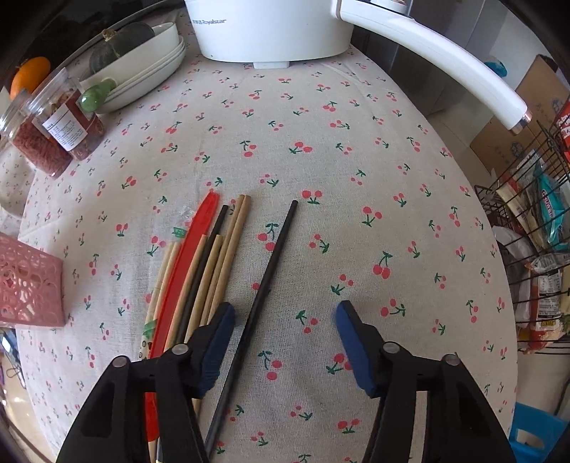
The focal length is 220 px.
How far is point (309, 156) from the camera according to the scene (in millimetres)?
154

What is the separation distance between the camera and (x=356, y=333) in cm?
8.7

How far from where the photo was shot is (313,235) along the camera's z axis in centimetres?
13.6

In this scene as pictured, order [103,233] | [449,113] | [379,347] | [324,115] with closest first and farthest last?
[379,347]
[103,233]
[324,115]
[449,113]

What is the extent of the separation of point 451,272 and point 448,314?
0.031 meters

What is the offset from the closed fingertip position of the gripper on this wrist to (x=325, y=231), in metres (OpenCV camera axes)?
(0.023, -0.048, 0.007)

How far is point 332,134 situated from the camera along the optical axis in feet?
0.529

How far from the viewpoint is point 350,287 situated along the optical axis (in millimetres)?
126

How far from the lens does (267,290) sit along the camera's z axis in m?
0.126

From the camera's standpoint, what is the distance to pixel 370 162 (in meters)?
0.153

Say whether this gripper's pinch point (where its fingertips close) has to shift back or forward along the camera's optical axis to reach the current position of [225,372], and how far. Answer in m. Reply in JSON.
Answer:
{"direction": "back", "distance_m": 0.018}

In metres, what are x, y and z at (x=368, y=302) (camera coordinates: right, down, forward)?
(0.049, 0.031, 0.123)

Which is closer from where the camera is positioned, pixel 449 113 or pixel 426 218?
pixel 426 218

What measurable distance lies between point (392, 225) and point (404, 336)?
7.5 centimetres

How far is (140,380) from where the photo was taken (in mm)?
61

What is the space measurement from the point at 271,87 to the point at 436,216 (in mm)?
197

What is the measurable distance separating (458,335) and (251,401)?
0.478 ft

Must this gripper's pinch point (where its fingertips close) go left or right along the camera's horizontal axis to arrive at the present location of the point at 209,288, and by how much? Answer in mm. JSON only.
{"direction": "left", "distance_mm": 47}

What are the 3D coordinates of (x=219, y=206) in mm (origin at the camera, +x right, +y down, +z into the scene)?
(-45, -30, 142)

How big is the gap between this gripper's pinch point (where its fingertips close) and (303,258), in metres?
0.033

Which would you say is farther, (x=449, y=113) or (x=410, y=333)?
(x=449, y=113)

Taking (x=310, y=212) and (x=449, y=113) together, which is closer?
(x=310, y=212)

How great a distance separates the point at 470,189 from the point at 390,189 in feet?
0.329

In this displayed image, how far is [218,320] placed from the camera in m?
0.097

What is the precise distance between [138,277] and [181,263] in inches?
1.53

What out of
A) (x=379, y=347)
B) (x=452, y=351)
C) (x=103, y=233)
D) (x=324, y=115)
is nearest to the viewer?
(x=379, y=347)

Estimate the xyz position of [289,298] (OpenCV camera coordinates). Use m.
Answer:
(0.001, 0.028, 0.125)
